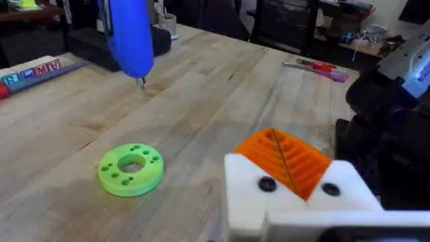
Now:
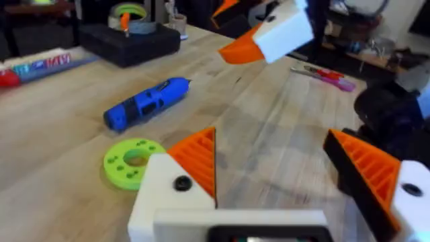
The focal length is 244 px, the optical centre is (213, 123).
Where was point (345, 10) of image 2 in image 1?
[335, 1]
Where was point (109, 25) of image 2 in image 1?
[98, 29]
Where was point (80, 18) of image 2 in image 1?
[70, 23]
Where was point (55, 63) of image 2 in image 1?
[44, 71]
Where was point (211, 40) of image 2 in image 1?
[202, 38]
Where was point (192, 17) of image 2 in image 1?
[181, 17]
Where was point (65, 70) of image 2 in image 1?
[55, 78]
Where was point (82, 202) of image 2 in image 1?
[78, 211]
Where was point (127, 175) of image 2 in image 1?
[123, 182]
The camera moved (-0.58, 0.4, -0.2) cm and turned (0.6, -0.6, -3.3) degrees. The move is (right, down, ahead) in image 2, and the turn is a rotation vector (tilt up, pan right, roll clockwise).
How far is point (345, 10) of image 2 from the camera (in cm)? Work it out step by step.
In image 1: (335, 1)
Lens distortion: small
Corrected for the turn = (335, 1) rotated by (-0.6, 0.6, 3.3) degrees = (344, 11)
Disparity in x = 344 - 345 = -1 px, too small to triangulate
Estimated depth ≈ 178.9 cm
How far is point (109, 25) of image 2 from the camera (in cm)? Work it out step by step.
In image 1: (98, 29)
Lens distortion: small
Corrected for the turn = (98, 29) rotated by (-0.6, 0.6, 3.3) degrees = (107, 26)
Disparity in x = 107 - 109 = -2 px, too small to triangulate
Estimated depth ≈ 65.6 cm
